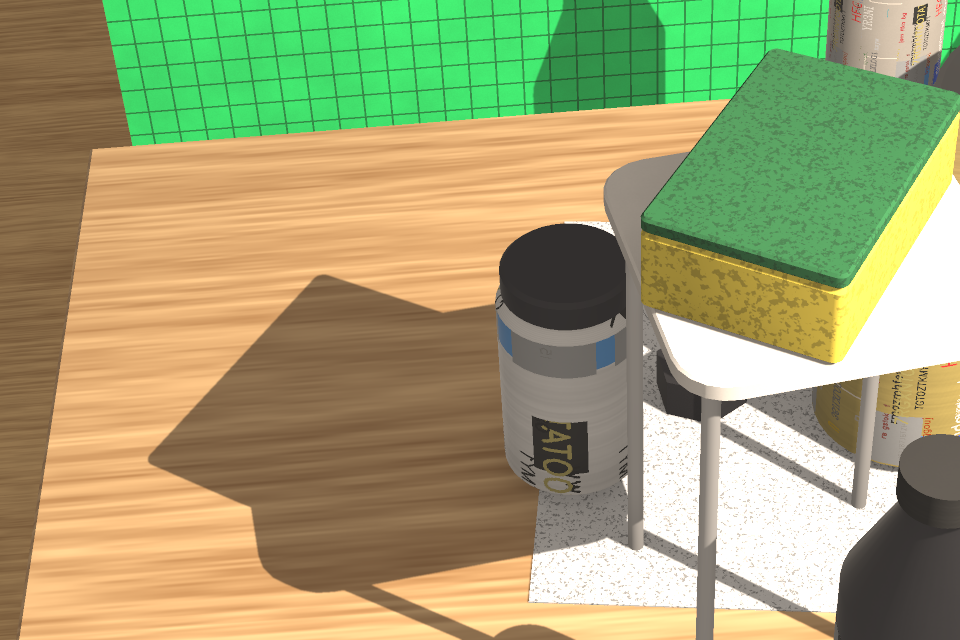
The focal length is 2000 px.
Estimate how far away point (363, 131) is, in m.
1.126
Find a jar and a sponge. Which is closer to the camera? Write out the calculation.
Jar: at (564, 358), depth: about 84.0 cm
Sponge: at (799, 203), depth: about 66.7 cm
Compare the depths: 66.7 < 84.0
Closer to the camera: sponge
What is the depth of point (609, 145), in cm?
110.3
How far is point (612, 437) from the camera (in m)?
0.878
